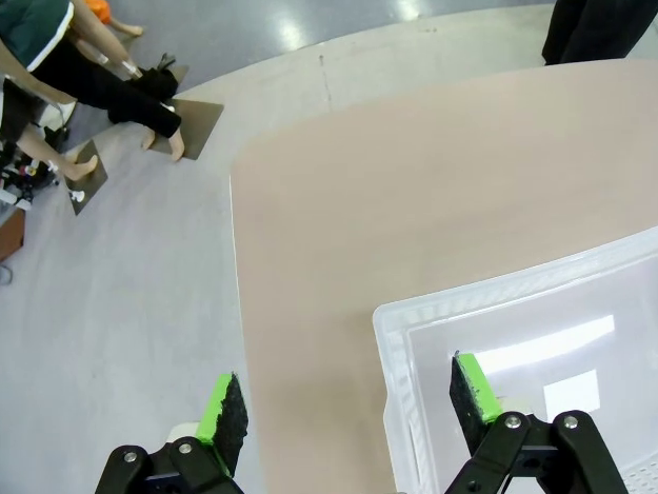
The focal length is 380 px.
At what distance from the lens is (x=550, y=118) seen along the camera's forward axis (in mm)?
315

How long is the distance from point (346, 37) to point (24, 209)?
1.92m

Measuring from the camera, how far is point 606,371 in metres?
0.25

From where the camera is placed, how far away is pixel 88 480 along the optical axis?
1239mm

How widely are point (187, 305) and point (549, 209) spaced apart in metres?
1.26

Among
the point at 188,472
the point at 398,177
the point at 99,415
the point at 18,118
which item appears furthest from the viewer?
the point at 99,415

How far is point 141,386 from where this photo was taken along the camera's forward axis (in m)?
1.28

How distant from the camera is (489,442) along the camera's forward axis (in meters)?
0.09

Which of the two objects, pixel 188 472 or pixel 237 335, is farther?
pixel 237 335

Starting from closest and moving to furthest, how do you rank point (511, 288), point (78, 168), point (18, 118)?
point (511, 288) → point (18, 118) → point (78, 168)

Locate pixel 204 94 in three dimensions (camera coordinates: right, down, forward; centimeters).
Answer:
(-55.6, -68.5, 156.0)

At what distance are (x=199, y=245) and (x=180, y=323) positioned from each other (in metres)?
0.29

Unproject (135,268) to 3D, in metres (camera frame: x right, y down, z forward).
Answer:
(-0.785, 0.083, 1.412)

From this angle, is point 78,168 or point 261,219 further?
point 78,168

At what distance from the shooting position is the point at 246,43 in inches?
62.49

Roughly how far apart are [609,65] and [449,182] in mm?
253

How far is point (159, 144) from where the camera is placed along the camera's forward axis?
5.066ft

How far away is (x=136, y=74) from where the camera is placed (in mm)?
1479

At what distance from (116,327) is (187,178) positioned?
26.64 inches

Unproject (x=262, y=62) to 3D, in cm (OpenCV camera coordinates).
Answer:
(-29.1, -80.8, 152.7)

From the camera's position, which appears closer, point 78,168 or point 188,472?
point 188,472

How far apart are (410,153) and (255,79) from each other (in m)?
1.38

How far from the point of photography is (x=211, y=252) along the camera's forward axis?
1.34 meters
